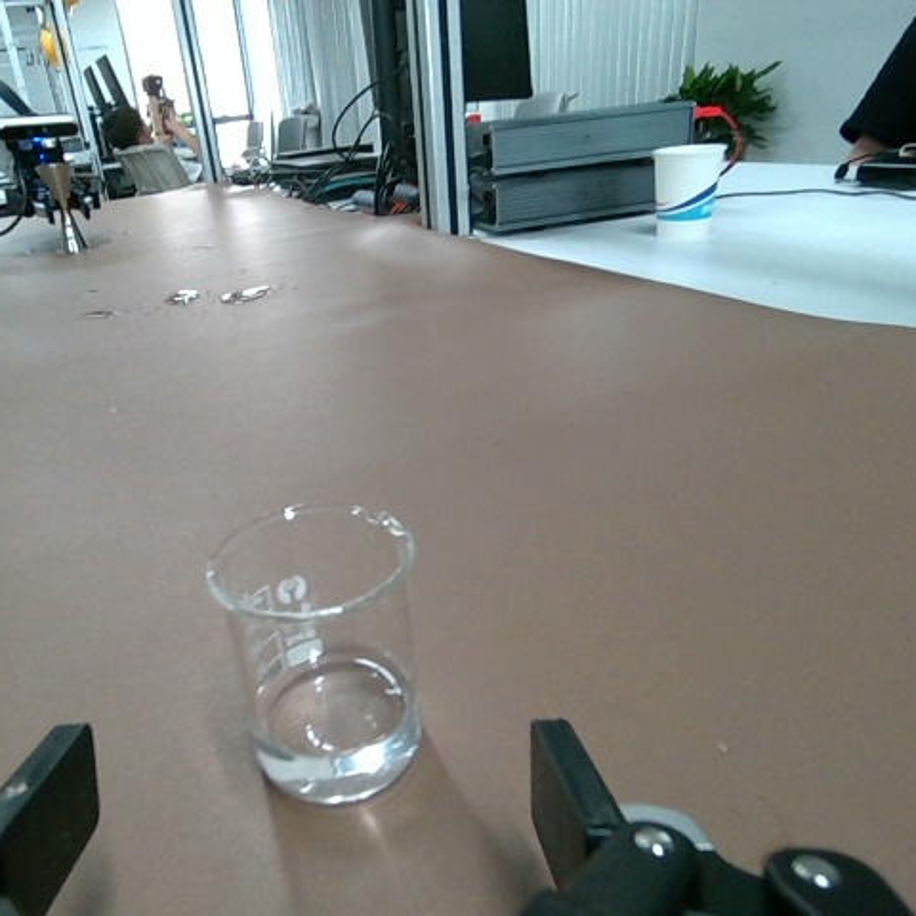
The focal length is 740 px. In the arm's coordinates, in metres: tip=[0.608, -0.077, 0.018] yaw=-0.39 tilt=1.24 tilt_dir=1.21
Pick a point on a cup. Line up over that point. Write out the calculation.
Cup: pixel (312, 581)
Where the gripper would land: (330, 813)
Error right in the image: about -0.003 m
Error up in the image: about 0.050 m
Image right, in the arm's axes = (cos(yaw), sin(yaw)) = (cos(-0.39), sin(-0.39)) = (0.925, -0.380)
Image up, in the arm's axes = (-sin(yaw), cos(yaw)) = (0.380, 0.925)
Move = error right * image right + error up * image up = -0.003 * (0.925, -0.380) + 0.050 * (0.380, 0.925) = (0.016, 0.047) m
Goal = tip + move = (0.608, -0.077) + (0.016, 0.047) = (0.624, -0.030) m
Distance to move = sqrt(0.016^2 + 0.047^2) = 0.050 m
Lined up to begin with (within 0.02 m)? 0.050 >= 0.02, so no
